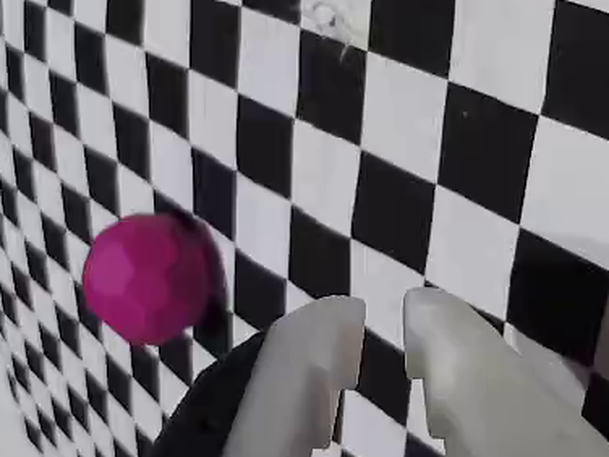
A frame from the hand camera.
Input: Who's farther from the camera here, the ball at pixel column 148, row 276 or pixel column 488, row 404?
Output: the ball at pixel column 148, row 276
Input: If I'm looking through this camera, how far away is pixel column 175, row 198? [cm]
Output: 23.9cm
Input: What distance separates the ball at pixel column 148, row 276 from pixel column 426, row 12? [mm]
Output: 98mm
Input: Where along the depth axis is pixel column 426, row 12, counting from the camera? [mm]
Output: 152mm
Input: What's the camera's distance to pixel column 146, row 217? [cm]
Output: 22.2cm
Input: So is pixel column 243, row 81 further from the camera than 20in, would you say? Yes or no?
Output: no
